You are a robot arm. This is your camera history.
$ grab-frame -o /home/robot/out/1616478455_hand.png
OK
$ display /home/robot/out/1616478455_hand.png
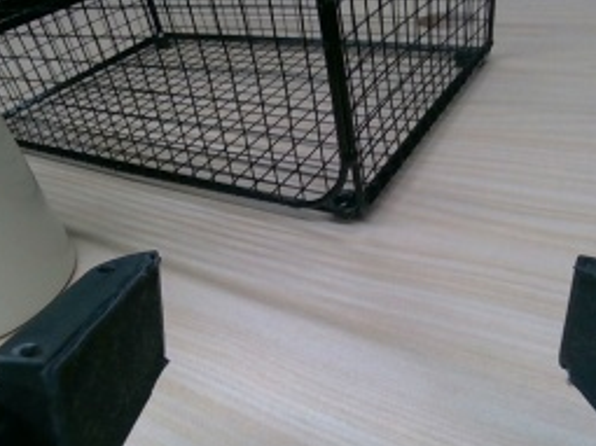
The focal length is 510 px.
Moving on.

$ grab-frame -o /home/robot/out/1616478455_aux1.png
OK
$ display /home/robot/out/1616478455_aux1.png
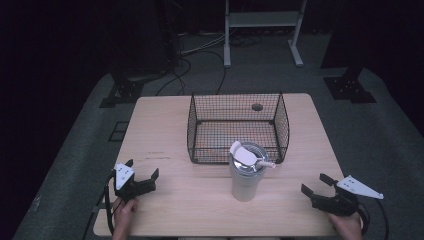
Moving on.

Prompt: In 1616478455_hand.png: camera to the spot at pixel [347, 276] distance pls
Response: It's about 20.5 centimetres away.

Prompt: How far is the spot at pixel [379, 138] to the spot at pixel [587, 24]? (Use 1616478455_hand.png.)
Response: It's about 21.6 centimetres.

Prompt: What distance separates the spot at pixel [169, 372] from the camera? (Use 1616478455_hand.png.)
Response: It's roughly 18.2 centimetres from the lens.

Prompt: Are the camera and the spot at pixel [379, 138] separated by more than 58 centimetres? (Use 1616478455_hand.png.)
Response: nope

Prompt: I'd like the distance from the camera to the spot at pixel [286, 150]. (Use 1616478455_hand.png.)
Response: Depth: 29.0 centimetres.

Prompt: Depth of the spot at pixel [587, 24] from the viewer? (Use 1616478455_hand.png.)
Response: Somewhere near 37.1 centimetres.

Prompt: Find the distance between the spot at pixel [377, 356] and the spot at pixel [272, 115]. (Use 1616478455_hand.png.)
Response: Roughly 20.0 centimetres.

